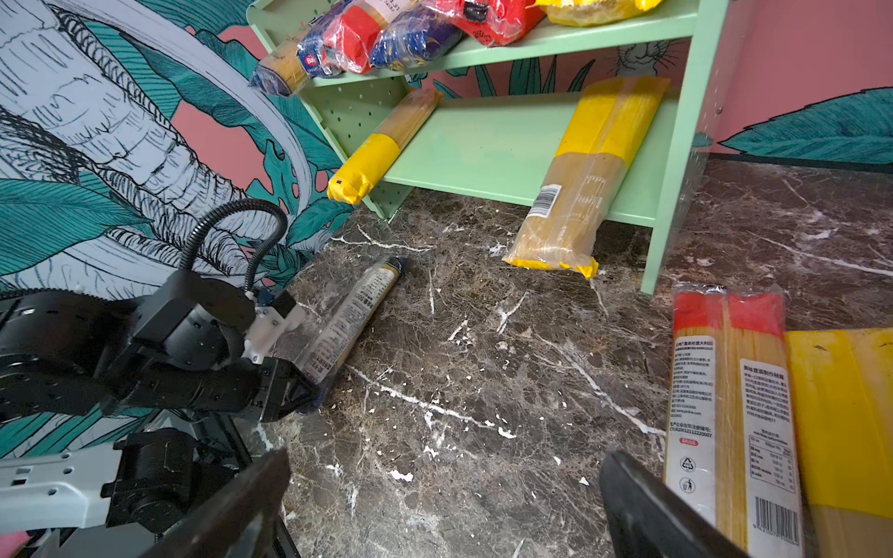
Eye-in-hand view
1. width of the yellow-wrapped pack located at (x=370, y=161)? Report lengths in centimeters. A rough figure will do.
Close to 6cm.
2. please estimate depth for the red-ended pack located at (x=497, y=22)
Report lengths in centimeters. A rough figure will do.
The depth is 23cm.
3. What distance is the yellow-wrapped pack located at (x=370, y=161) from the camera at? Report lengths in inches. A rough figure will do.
The depth is 20in.
